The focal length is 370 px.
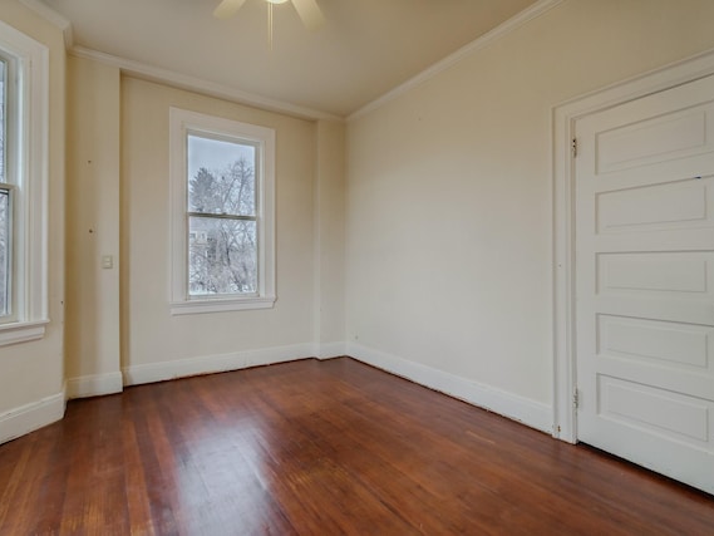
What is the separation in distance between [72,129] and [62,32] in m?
0.71

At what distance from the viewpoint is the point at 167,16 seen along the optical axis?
2.59 metres

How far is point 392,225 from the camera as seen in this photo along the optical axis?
3875mm

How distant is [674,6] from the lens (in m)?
2.00

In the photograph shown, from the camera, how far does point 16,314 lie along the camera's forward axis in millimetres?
2425

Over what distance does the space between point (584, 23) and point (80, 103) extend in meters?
3.77

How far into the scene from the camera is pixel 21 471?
6.41 ft

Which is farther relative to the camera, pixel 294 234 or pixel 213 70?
pixel 294 234

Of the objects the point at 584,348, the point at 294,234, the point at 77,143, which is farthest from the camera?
the point at 294,234

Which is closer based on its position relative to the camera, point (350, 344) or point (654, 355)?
point (654, 355)

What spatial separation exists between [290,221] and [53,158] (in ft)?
7.29

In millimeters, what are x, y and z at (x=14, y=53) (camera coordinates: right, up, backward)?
(-2287, 1431, -2358)

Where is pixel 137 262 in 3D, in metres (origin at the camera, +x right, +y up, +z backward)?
(-2.06, 0.05, -3.37)

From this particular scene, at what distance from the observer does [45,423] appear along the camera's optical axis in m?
2.50

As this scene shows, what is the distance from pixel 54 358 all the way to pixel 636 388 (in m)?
3.84

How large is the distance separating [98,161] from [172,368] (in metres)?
2.00

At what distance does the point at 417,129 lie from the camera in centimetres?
358

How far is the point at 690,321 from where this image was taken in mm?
1974

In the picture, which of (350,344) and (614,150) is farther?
(350,344)

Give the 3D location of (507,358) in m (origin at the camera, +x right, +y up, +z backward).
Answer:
(1.11, -0.67, -2.80)

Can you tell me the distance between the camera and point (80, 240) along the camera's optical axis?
3002 millimetres

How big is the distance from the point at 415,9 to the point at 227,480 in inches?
125

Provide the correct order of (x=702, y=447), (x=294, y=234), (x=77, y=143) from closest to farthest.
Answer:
(x=702, y=447) → (x=77, y=143) → (x=294, y=234)
